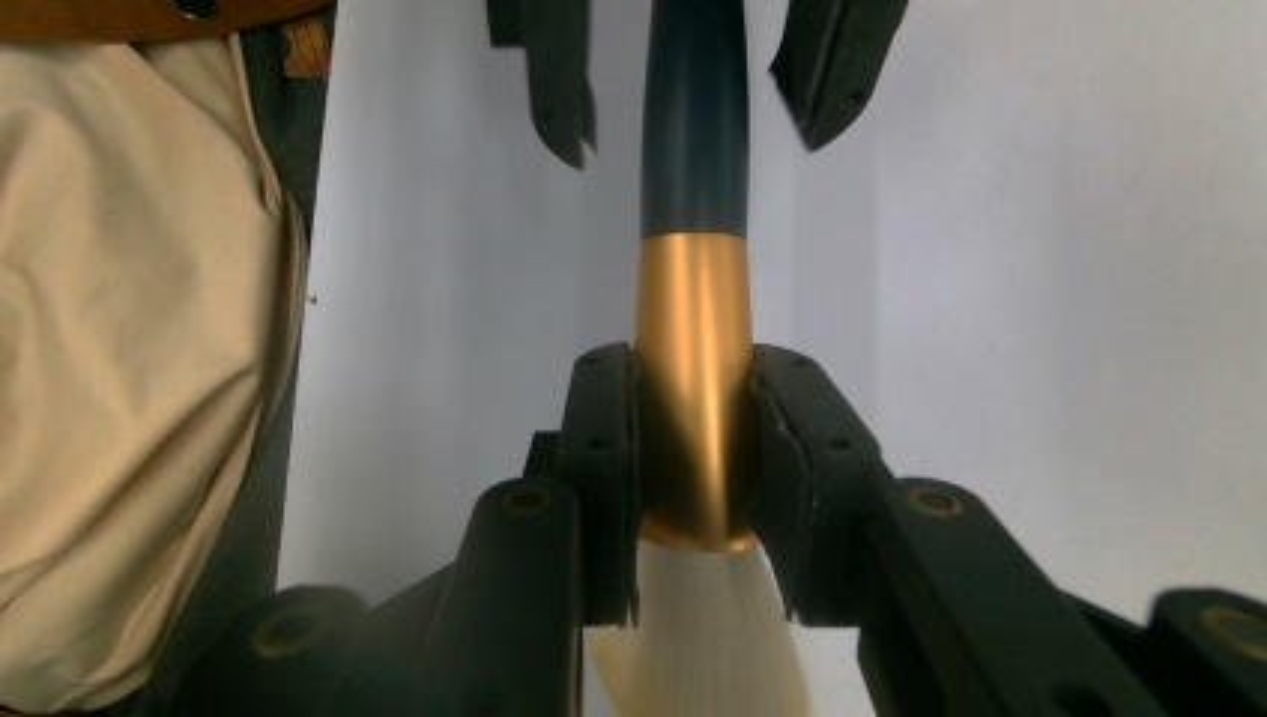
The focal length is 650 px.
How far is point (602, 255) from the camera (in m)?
0.164
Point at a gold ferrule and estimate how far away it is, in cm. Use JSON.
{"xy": [691, 342], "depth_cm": 8.1}
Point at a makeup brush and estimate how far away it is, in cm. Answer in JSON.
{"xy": [700, 664], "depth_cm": 7.6}
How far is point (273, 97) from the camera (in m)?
0.266
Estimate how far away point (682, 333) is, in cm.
8.1
